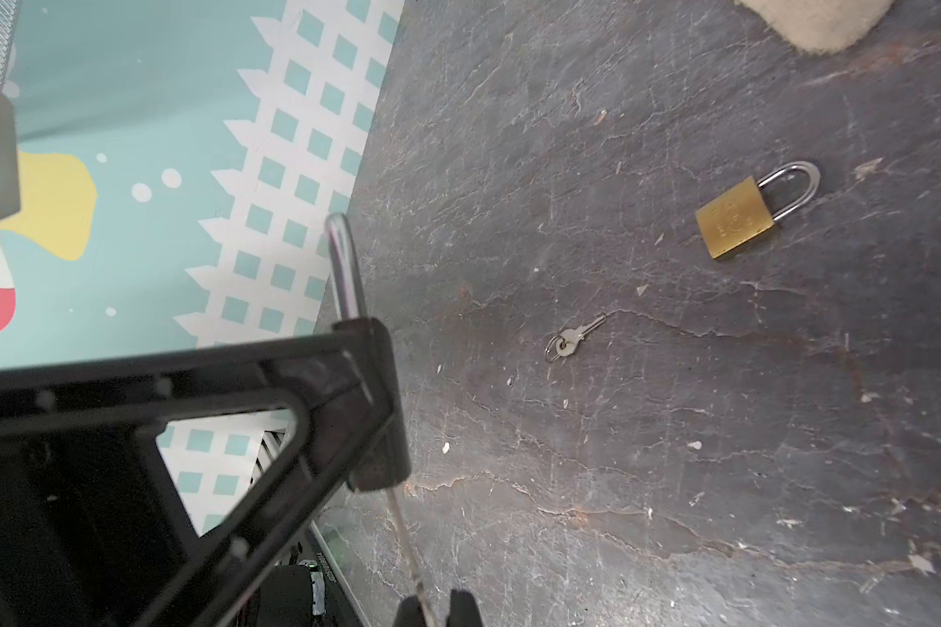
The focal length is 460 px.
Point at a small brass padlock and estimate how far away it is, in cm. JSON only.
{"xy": [737, 218], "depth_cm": 18.7}
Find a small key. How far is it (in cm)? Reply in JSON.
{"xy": [561, 347], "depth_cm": 26.2}
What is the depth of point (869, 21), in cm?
16.9
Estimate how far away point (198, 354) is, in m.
0.071
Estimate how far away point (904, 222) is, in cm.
15.4
